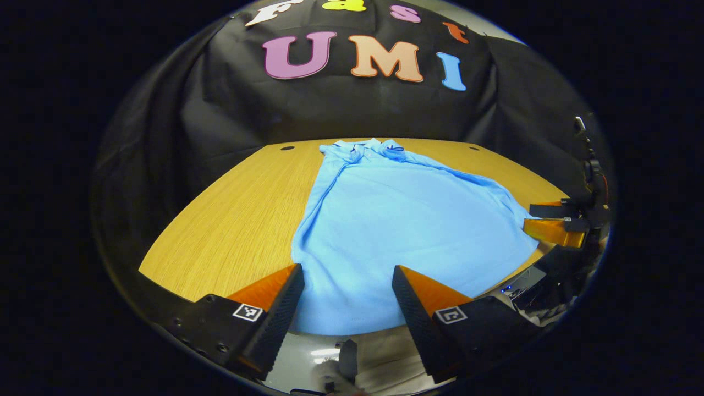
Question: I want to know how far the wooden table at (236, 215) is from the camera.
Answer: Roughly 24.1 cm.

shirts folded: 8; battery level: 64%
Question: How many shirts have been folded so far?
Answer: 8 shirts have been folded so far.

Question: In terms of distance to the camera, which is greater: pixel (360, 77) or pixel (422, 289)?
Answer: Pixel (360, 77).

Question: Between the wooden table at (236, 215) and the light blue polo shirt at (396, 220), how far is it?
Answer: Roughly 24.6 cm.

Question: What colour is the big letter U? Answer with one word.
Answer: Purple

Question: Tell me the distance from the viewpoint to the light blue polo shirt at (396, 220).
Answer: Roughly 22.6 cm.

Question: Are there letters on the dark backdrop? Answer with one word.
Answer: Yes

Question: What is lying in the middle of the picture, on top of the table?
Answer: It is a shirt.

